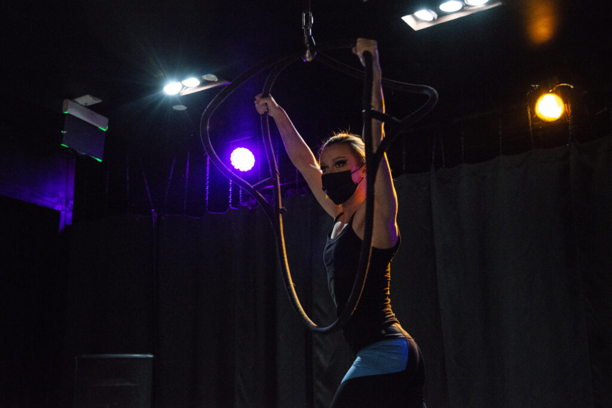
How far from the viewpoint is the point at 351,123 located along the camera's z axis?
441 cm

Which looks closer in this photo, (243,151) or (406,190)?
(406,190)

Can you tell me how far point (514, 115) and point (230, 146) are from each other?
273cm

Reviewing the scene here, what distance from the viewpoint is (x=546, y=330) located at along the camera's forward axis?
3.25 metres

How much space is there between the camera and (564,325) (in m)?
3.21

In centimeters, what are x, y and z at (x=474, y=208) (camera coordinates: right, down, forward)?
(124, 4, 366)

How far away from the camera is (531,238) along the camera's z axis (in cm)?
341

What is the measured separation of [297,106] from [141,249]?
87.3 inches

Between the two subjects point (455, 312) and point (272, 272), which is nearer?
point (455, 312)

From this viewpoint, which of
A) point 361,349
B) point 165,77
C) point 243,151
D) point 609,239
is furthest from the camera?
point 243,151

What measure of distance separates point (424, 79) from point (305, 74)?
97 centimetres

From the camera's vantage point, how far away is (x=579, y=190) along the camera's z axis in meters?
3.29

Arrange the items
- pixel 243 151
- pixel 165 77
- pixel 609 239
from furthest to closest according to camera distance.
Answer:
1. pixel 243 151
2. pixel 165 77
3. pixel 609 239

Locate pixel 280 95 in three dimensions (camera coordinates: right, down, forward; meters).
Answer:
(-0.22, -0.94, 4.29)

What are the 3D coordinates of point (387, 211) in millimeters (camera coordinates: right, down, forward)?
(276, 24, 1675)

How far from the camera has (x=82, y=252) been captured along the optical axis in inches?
208

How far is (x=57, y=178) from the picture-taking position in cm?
531

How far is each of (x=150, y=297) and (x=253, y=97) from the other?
7.49ft

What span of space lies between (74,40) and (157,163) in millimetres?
2151

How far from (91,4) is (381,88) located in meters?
2.29

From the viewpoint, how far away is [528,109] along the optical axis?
3766 mm

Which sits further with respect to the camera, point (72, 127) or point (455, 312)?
point (72, 127)

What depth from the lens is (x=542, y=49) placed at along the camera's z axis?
358cm
